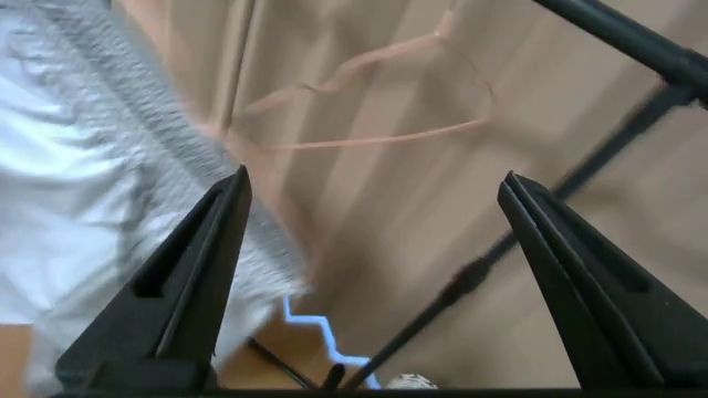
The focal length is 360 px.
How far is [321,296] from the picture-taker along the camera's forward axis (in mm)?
1059

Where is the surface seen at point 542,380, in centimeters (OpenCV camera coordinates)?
(41.5, 39.4, 77.1)

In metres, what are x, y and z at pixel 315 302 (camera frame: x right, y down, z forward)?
(-0.108, 0.312, 1.090)

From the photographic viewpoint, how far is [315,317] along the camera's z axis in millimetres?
1142

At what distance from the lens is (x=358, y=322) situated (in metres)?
1.020

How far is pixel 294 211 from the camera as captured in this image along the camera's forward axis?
2.999 ft

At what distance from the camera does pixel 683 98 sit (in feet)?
0.907

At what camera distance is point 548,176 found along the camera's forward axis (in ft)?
1.755

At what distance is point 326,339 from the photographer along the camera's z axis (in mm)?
1147

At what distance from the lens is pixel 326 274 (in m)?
0.974

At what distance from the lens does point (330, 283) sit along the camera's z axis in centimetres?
99.1

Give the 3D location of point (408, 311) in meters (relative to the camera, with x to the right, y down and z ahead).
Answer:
(0.140, 0.274, 0.880)
